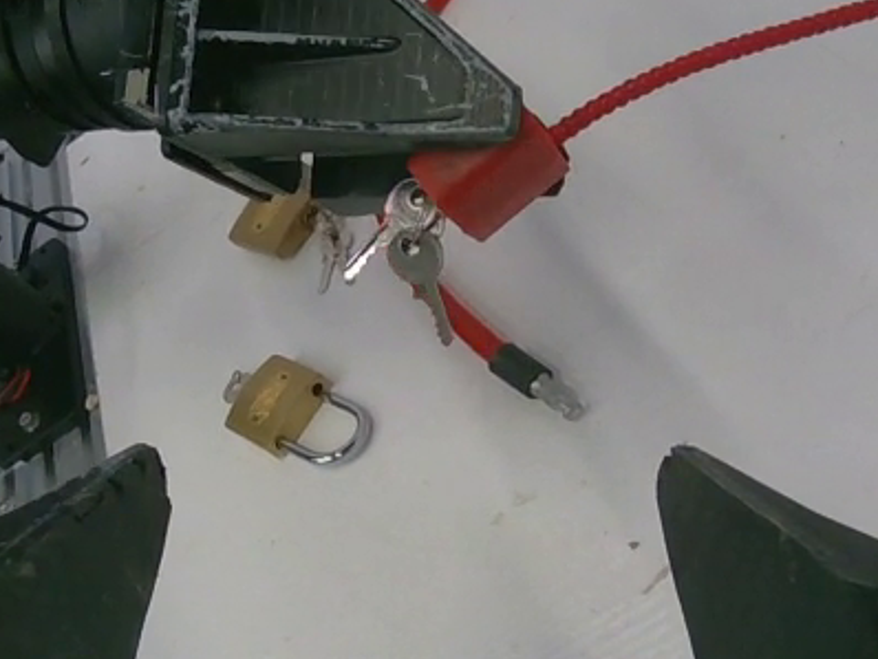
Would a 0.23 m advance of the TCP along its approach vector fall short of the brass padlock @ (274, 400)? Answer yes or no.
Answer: no
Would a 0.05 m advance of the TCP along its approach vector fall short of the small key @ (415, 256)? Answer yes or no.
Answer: yes
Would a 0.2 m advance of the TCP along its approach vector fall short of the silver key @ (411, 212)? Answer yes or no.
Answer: no
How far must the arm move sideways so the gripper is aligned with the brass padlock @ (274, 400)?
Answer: Just about 0.075 m to the left.
